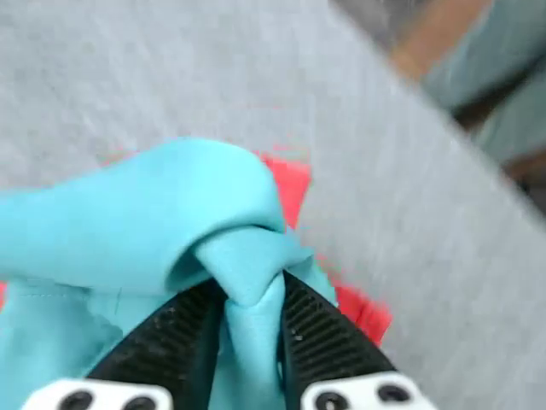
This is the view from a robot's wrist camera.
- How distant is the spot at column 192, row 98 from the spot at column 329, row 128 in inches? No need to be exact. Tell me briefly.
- roughly 4 in
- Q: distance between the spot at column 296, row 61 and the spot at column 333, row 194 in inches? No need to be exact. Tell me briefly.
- approx 4 in
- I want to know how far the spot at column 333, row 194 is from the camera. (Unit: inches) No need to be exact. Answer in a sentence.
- It's about 11 in away.
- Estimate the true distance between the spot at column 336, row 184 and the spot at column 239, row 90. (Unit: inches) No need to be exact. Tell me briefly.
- Looks like 4 in.
